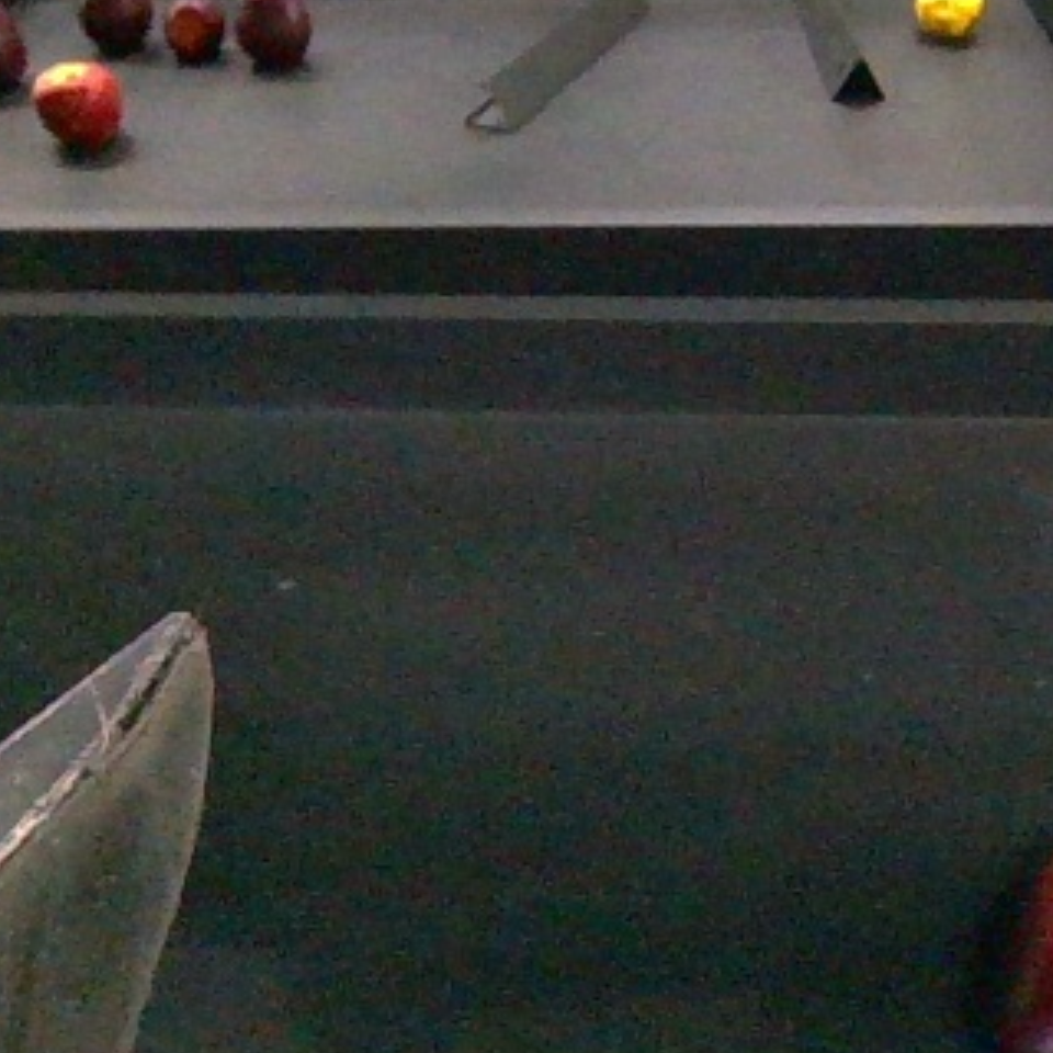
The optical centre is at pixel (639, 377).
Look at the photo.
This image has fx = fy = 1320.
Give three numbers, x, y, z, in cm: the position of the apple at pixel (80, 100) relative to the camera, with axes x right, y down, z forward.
-48.6, -24.1, 113.6
